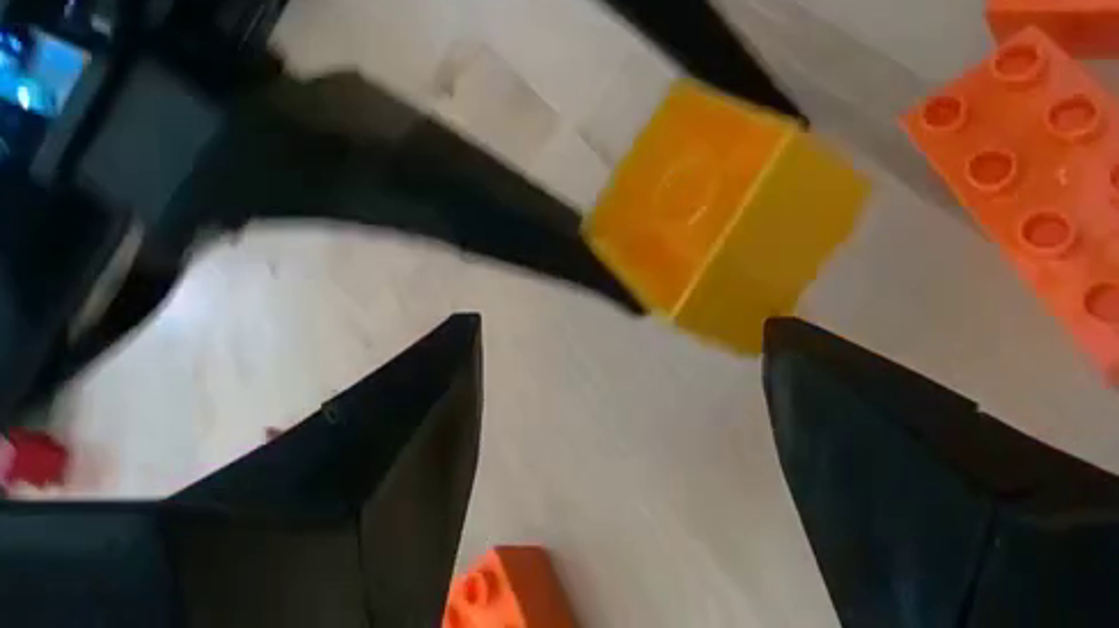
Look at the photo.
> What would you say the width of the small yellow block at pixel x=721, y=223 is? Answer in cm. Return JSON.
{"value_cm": 3.4}
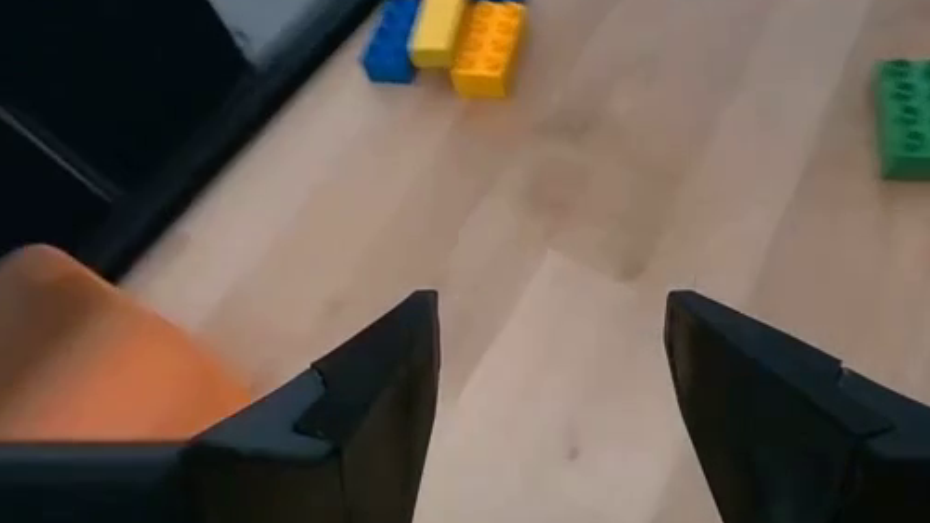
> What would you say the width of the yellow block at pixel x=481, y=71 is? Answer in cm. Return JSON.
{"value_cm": 3.4}
